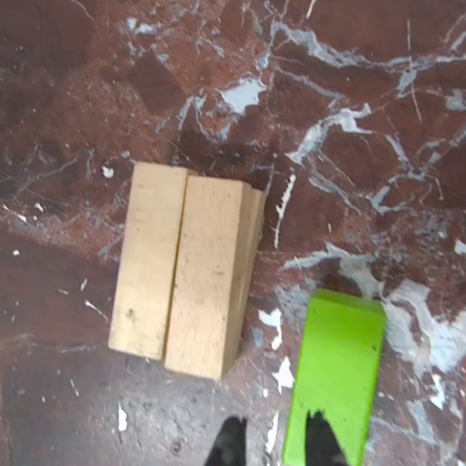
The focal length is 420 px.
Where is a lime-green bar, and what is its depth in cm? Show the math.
Position in the image: (334, 376)
Edges: (295, 377), (374, 390)
Size in pixels = sqrt((374 - 295)**2 + (390 - 377)**2) = 80 px
Physical size ~ 3.0 cm
Depth = focal length * physical size / size in pixels = 420 * 3.0 / 80 = 15.8 cm
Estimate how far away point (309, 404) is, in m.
0.161
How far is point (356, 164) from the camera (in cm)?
19.3
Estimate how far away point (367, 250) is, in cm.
19.0
